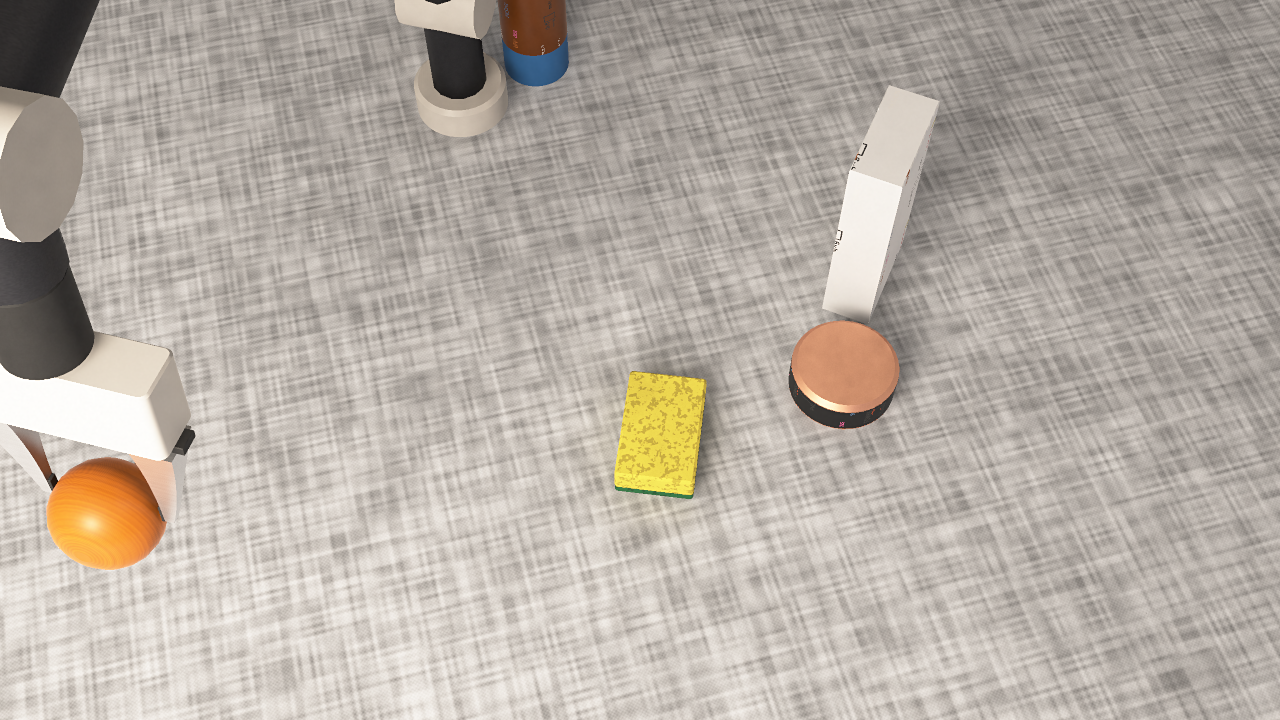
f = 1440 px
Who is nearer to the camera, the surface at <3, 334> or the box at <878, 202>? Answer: The surface at <3, 334>.
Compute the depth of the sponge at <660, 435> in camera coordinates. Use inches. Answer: Approximately 43.6 inches.
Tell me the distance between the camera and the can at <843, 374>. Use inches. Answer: Approximately 44.4 inches.
